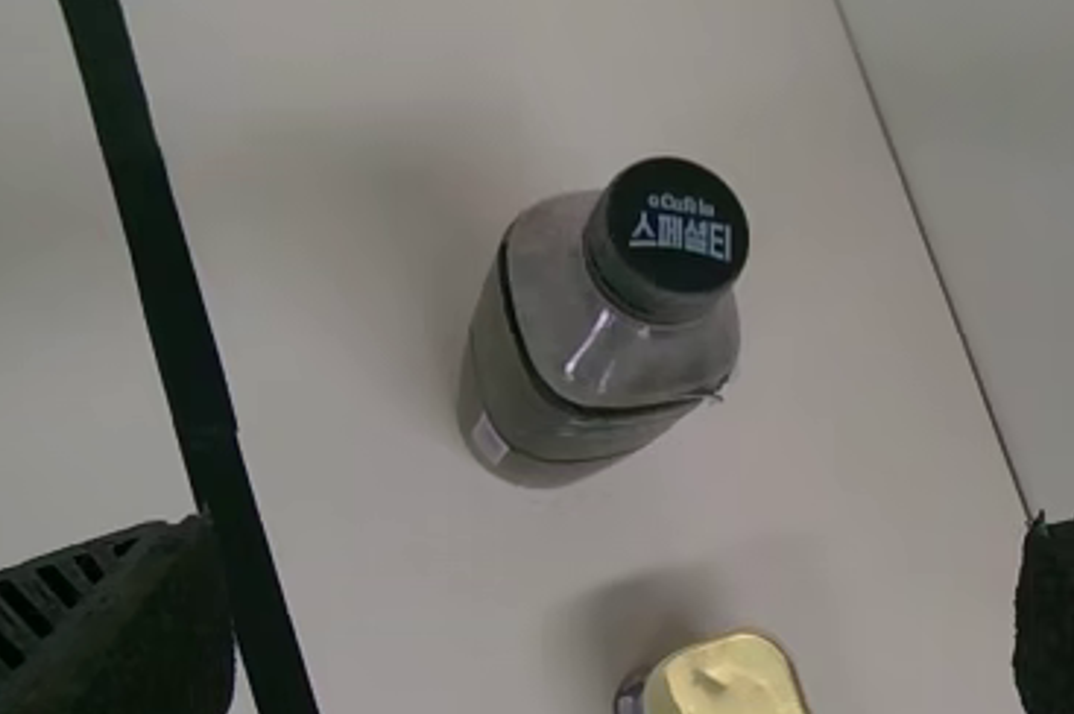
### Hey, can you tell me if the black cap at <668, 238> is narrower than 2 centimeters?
Nope

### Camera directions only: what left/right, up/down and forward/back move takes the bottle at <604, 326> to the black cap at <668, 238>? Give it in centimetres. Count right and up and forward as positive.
(1.8, 1.9, -1.9)

